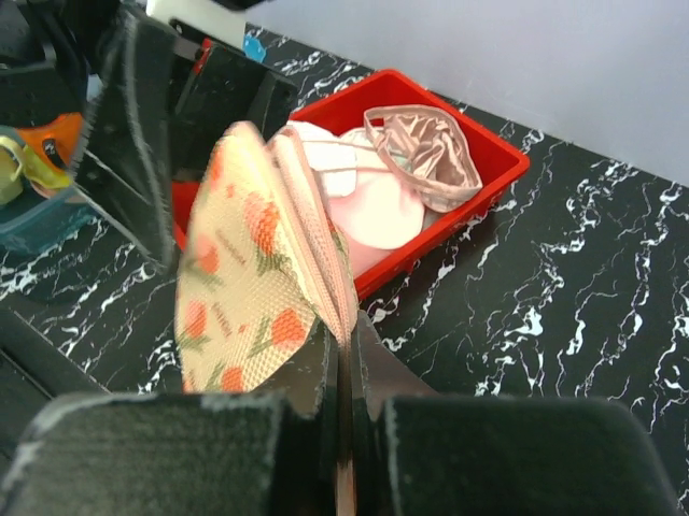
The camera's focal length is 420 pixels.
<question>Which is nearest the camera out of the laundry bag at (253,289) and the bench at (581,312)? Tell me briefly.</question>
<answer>I'd say the laundry bag.</answer>
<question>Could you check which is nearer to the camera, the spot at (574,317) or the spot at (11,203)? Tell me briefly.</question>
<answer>The spot at (574,317), I think.</answer>
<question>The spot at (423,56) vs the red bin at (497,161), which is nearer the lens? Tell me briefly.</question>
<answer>I'd say the red bin at (497,161).</answer>
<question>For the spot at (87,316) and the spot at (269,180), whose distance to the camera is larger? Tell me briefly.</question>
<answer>The spot at (87,316), it's more distant.</answer>
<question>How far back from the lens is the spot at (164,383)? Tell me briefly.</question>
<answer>Roughly 19.0 inches from the viewpoint.</answer>
